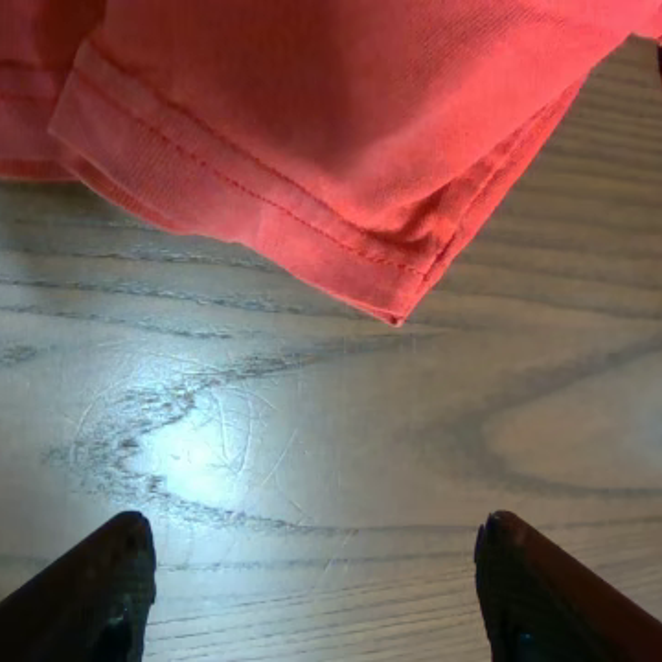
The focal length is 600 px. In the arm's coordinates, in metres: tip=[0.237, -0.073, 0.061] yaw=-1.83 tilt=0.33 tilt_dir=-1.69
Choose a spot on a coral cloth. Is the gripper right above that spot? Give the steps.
Coral cloth: pixel (317, 129)
Going straight down, the gripper lands at: (224, 352)
Gap right in the image ≈ 0.018 m
Gap up in the image ≈ 0.058 m
Image right, in the arm's axes = (cos(yaw), sin(yaw)) = (cos(-1.83), sin(-1.83)) = (-0.256, -0.967)
Image up, in the arm's axes = (-sin(yaw), cos(yaw)) = (0.967, -0.256)
Move = gap right × image right + gap up × image up = 0.018 × (-0.256, -0.967) + 0.058 × (0.967, -0.256) = (0.051, -0.032) m
Target = tip + move = (0.237, -0.073) + (0.051, -0.032) = (0.288, -0.105) m
Distance to move = √(0.051² + (-0.032)²) = 0.060 m
Lined up (within 0.02 m)? 0.060 ≥ 0.02, so no
